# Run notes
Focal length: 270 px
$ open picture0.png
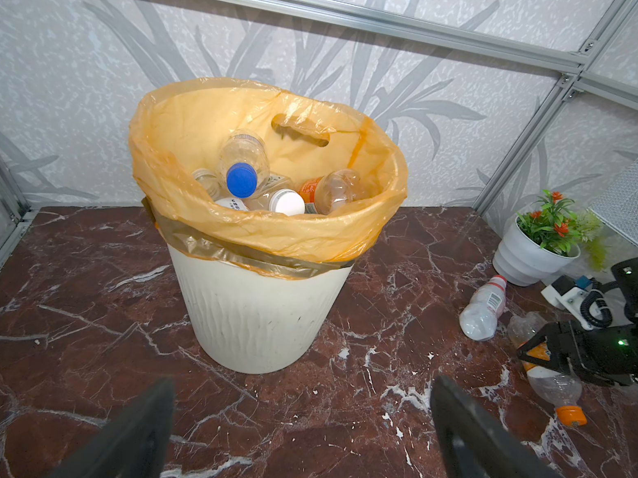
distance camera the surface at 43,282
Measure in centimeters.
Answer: 41.9 cm
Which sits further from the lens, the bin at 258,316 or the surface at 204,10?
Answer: the surface at 204,10
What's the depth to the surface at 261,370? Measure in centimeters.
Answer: 39.3 cm
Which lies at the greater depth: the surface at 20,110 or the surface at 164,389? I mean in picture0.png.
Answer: the surface at 20,110
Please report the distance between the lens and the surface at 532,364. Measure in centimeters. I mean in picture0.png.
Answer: 49.7 cm
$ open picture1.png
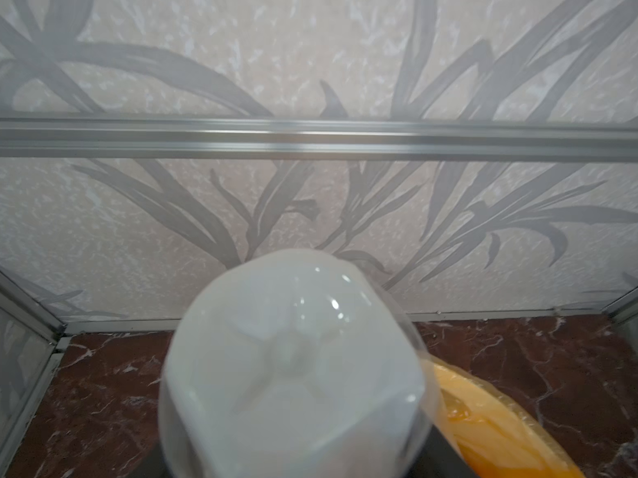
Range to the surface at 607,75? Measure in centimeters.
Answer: 30.1 cm
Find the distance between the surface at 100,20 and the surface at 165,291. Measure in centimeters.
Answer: 39.0 cm
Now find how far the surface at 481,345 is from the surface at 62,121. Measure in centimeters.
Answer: 71.7 cm
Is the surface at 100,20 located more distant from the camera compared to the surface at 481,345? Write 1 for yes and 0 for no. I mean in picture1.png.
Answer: 0
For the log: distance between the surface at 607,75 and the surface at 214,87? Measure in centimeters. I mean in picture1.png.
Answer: 40.1 cm
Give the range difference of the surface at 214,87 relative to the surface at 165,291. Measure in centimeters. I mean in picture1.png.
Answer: -22.4 cm
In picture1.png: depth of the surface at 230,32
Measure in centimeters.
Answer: 23.4 cm
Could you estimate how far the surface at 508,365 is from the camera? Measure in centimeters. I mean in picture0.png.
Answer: 52.0 cm
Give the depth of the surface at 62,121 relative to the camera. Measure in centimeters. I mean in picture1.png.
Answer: 24.4 cm
